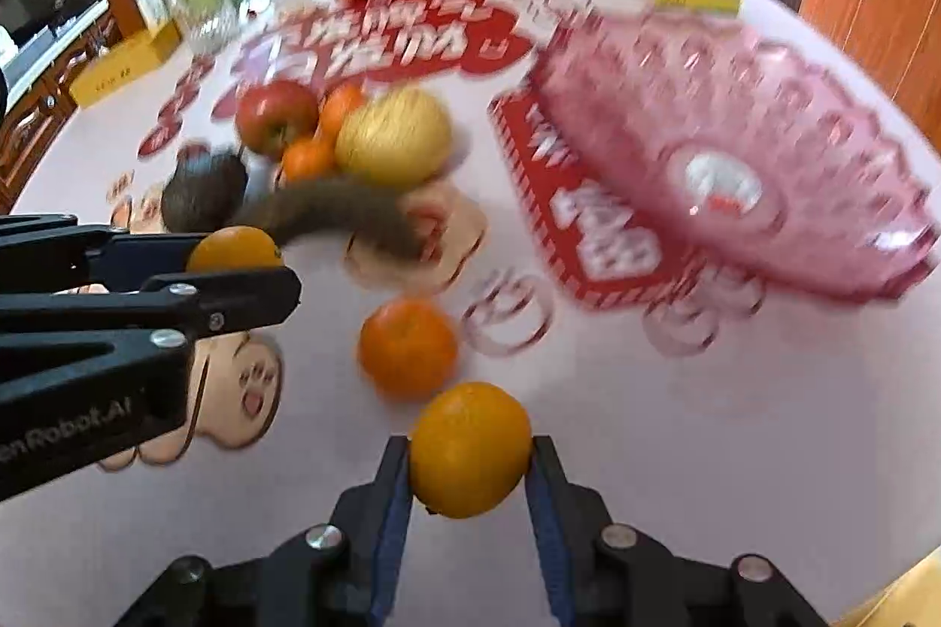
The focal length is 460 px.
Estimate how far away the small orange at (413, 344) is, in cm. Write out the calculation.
Real size ≈ 4.2 cm
Edge pixels: (369, 377), (448, 320)
Size in the image = √((448 − 369)² + (377 − 320)²) = 97 px
Distance from the camera = focal length × real size / size in the image = 460 × 4.2 / 97 = 19.9 cm
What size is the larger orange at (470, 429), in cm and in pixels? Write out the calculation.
Real size ≈ 3.4 cm
Edge pixels: (469, 517), (471, 382)
Size in the image = √((471 − 469)² + (517 − 382)²) = 135 px
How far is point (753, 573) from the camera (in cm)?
6.2
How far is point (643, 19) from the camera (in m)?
0.27
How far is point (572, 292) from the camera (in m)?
0.23
